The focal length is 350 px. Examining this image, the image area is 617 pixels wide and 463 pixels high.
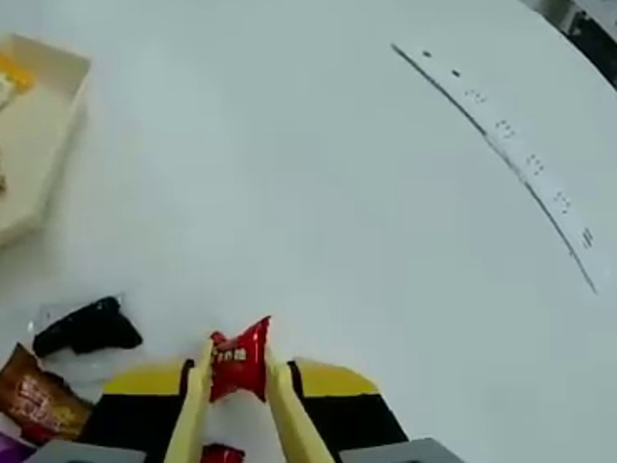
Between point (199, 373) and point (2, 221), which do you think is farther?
point (2, 221)

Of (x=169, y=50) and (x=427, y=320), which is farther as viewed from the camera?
(x=169, y=50)

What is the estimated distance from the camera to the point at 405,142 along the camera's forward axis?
0.796 ft

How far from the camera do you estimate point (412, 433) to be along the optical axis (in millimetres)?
155

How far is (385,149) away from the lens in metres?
0.235

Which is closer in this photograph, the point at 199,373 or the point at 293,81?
the point at 199,373

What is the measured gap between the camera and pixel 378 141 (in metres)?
0.238

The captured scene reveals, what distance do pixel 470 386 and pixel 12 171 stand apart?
0.988ft

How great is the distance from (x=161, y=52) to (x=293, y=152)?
0.468ft

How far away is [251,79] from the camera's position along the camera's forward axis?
0.241 m

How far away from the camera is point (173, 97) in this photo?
217 mm

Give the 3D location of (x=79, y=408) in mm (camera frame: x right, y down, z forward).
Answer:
(-88, 75, 108)

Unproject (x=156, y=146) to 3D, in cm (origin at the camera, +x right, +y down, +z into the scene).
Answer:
(-9.2, -5.2, 19.7)

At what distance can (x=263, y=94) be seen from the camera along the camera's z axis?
0.236 m

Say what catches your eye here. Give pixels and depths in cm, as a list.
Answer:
- long paper strip (519, 157): 27.1 cm
- black packet (87, 326): 13.7 cm
- red snack packet (239, 363): 11.7 cm

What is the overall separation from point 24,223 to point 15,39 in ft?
0.607

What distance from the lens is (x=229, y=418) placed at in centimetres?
14.2

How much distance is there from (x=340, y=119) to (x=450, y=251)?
116mm
